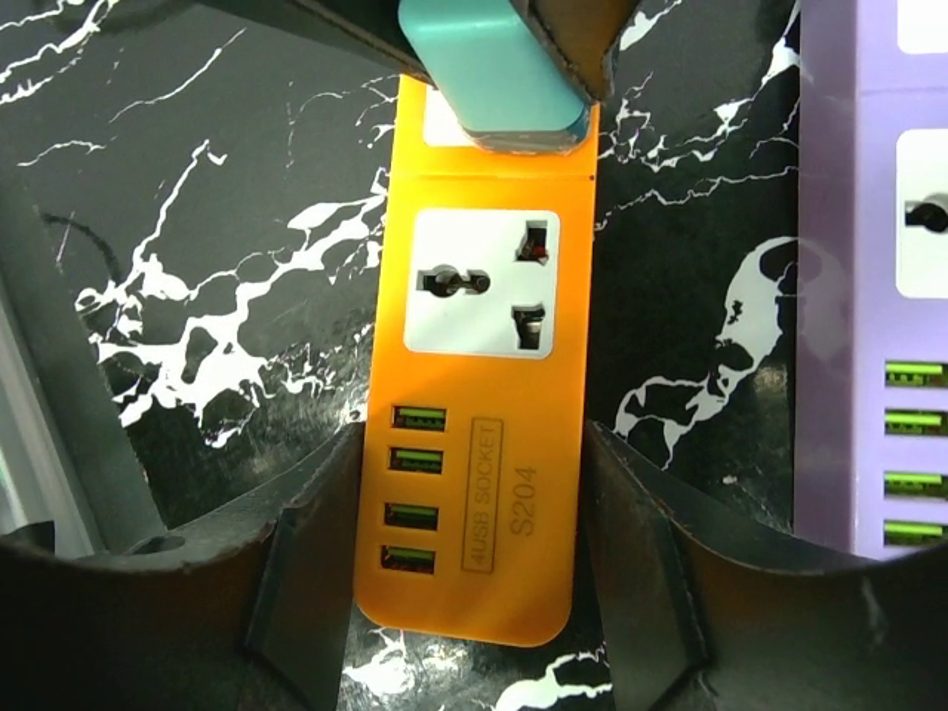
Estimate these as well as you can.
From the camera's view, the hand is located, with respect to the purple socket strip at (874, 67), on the left.
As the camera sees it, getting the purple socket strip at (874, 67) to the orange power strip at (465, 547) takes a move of 8.3 centimeters left, 9.9 centimeters down and 0.9 centimeters forward.
